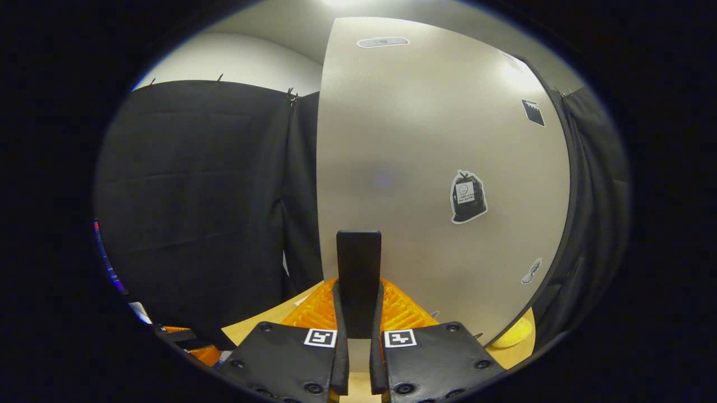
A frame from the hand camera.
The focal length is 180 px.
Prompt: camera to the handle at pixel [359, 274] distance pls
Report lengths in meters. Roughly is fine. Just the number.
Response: 0.12

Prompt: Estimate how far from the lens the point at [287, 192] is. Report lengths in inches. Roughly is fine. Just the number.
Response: 37

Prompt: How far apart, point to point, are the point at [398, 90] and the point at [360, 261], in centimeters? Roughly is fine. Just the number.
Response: 17

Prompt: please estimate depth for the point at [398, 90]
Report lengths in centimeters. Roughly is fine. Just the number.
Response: 14

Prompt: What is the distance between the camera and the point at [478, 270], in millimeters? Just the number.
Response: 129

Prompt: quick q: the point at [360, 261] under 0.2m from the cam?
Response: yep

